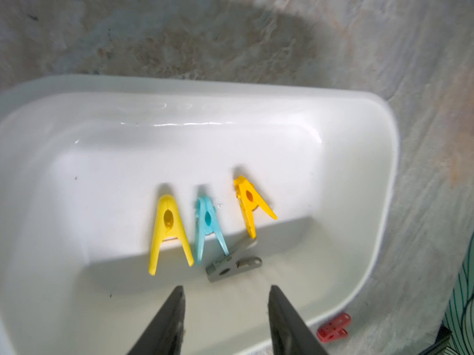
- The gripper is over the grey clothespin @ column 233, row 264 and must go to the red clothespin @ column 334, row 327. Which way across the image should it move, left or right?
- Right
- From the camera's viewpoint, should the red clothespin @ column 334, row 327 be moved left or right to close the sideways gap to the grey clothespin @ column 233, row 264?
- Left
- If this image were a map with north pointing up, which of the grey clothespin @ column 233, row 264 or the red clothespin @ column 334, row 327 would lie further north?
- The grey clothespin
